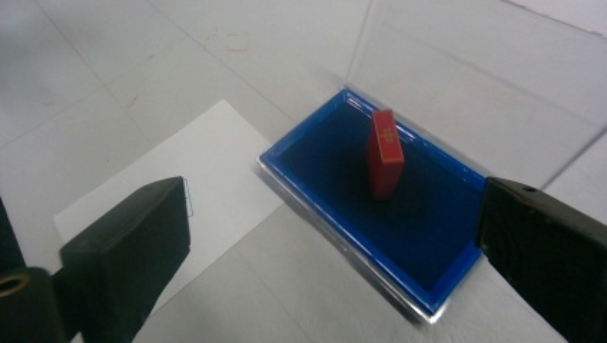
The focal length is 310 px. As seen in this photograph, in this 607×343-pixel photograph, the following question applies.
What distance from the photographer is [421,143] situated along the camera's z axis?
195mm

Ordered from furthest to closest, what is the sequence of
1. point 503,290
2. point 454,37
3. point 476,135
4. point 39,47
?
point 39,47 > point 454,37 > point 476,135 > point 503,290

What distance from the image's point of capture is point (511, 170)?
0.199 m

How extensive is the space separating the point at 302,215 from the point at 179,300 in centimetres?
8.8

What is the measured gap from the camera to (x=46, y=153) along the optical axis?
0.812 ft

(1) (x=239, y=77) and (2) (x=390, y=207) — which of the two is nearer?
(2) (x=390, y=207)

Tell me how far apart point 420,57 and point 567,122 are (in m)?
0.113

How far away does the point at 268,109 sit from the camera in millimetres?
246

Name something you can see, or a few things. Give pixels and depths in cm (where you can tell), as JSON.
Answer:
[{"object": "small red block", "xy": [385, 153], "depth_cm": 14.6}, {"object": "shallow blue case", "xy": [430, 242], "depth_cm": 16.6}, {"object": "paper", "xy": [151, 177]}]

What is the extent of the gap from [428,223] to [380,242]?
0.096 feet

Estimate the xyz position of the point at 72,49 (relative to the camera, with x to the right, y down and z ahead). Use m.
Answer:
(-0.233, -0.123, 0.311)

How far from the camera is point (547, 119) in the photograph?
215 mm

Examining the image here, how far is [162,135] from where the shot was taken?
0.244m

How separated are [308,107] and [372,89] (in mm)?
53

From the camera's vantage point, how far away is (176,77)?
27.5 centimetres

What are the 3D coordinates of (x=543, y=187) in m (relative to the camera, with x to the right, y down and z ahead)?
(0.149, 0.011, 0.191)

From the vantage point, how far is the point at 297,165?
198mm

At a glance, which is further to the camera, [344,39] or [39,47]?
[39,47]
